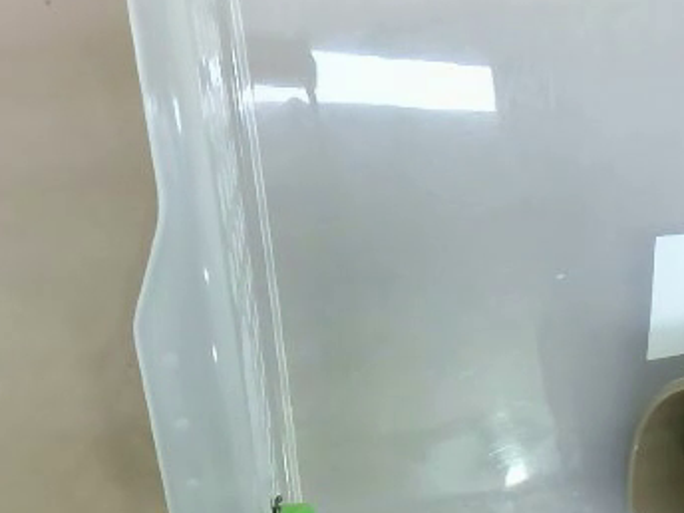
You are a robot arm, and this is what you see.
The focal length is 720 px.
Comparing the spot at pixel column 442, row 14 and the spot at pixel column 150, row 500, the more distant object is the spot at pixel column 150, row 500.
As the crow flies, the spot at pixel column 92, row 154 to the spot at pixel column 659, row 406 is 16.3 centimeters.
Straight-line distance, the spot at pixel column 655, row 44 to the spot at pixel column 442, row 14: 6.1 centimeters.
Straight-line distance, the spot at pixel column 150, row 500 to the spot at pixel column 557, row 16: 17.5 centimeters.
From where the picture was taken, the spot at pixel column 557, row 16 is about 17.2 centimeters away.
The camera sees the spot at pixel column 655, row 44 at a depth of 17.7 centimeters.
